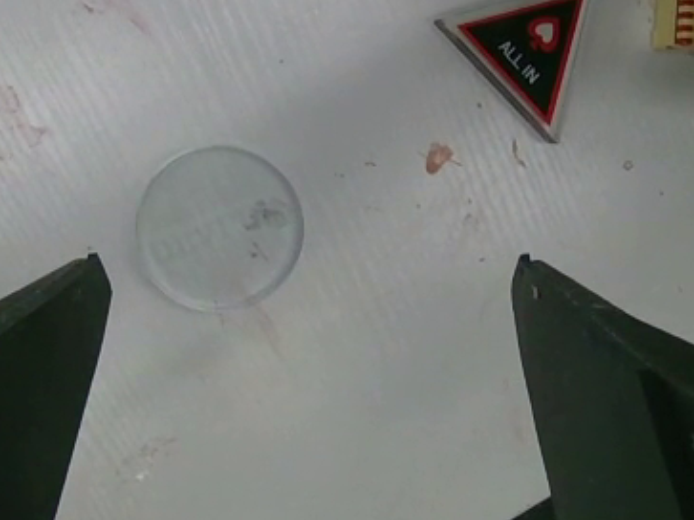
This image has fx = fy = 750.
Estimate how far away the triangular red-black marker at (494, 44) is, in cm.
31.2
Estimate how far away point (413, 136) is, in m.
0.300
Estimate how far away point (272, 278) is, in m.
0.293
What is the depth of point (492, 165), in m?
0.307
